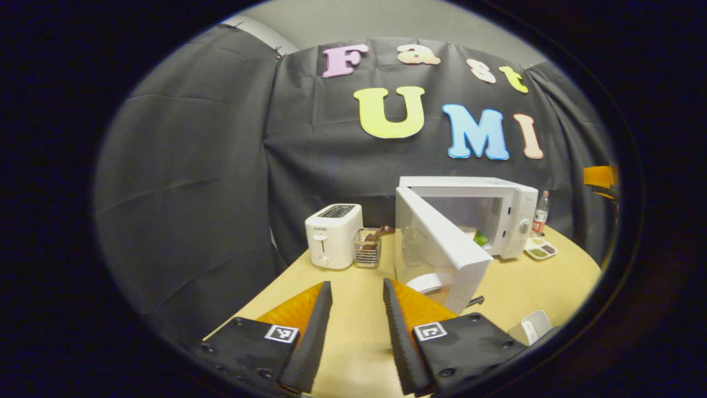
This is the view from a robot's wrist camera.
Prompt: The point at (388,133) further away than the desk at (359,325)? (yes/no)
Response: Yes

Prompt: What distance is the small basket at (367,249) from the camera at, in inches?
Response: 20.2 inches

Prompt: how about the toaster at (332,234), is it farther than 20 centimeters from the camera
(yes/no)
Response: Yes

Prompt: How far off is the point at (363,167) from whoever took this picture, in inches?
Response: 30.6 inches

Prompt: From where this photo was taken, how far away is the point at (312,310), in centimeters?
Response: 9.9 centimeters

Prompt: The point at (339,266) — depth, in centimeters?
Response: 50.4 centimeters

